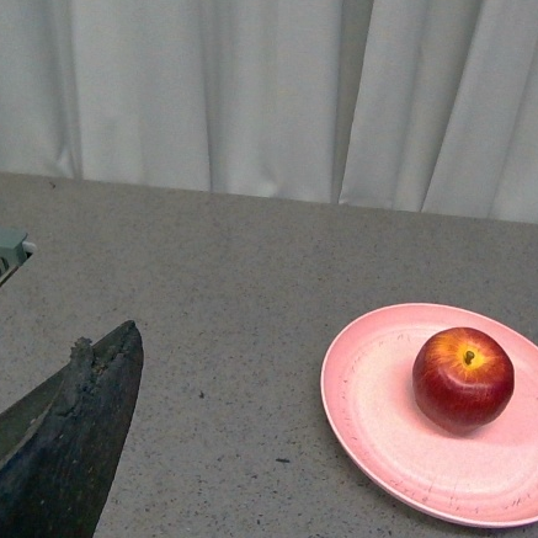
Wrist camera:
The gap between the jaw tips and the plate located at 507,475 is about 36 cm.
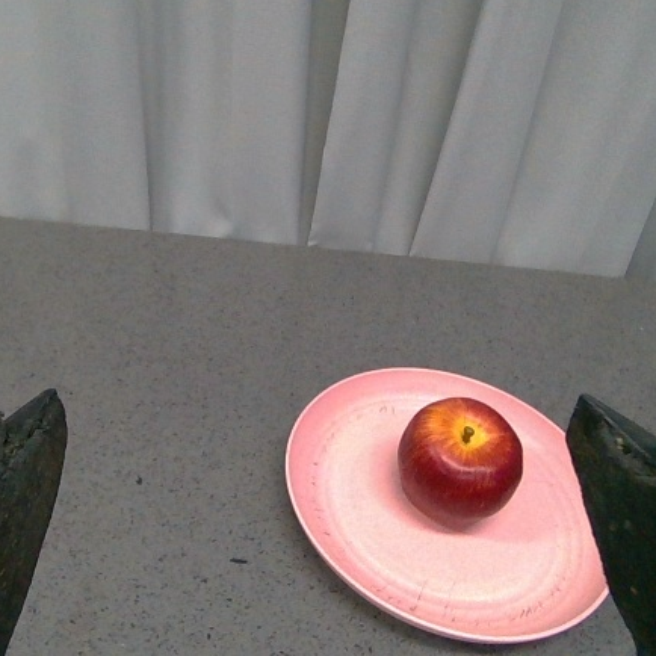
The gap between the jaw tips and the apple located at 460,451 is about 32 cm.
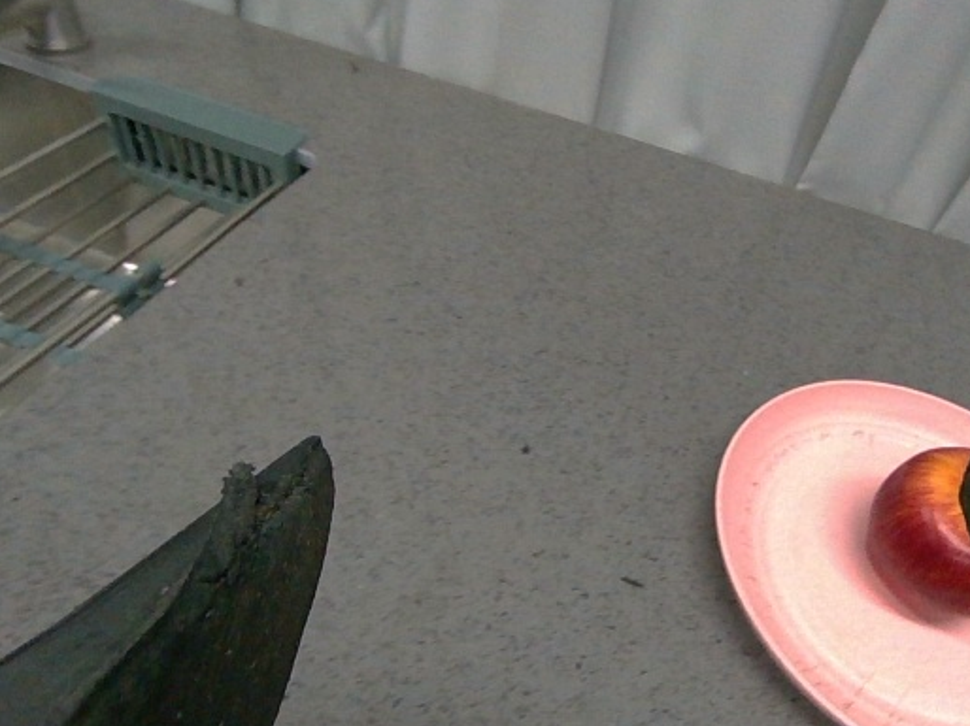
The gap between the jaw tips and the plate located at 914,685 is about 33 cm.
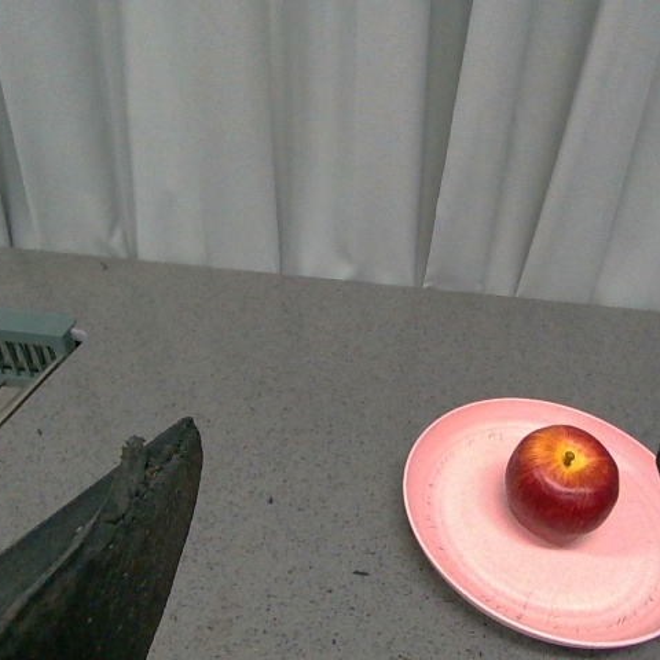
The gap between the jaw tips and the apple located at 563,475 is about 32 cm.
